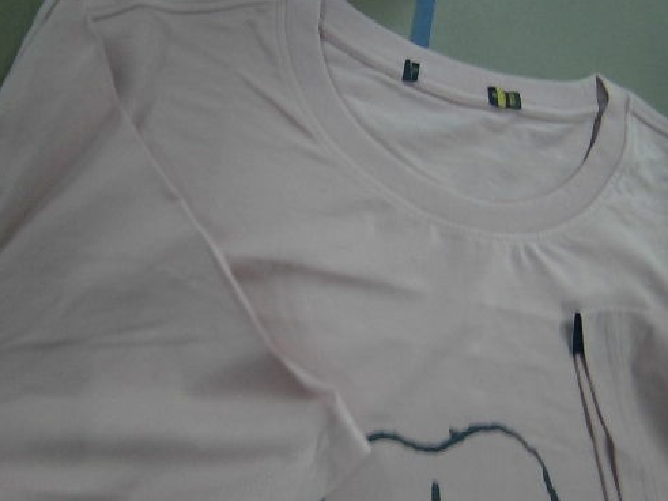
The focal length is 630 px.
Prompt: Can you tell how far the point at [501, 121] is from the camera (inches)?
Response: I'd estimate 12.6in.

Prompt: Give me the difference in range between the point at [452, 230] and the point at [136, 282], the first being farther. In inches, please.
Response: Roughly 2.0in farther from the camera.

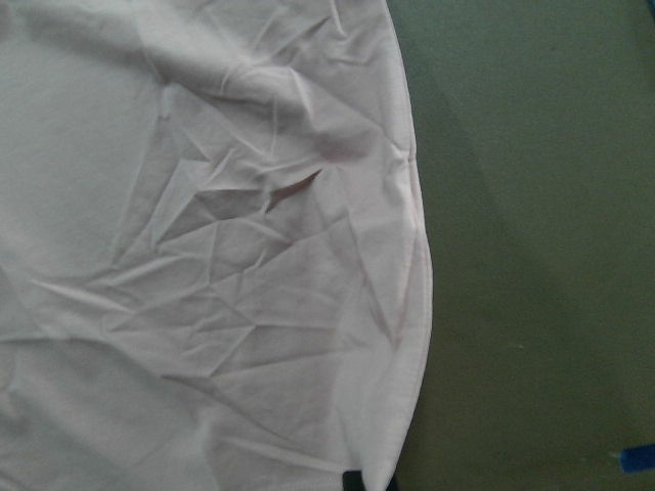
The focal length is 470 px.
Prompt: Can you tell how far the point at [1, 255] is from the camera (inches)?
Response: I'd estimate 9.0in.

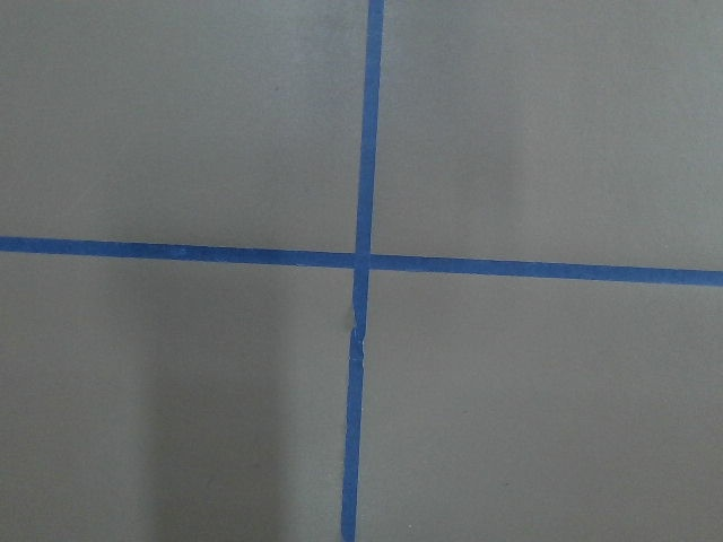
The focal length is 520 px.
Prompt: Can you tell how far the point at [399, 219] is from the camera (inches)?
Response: I'd estimate 13.7in.

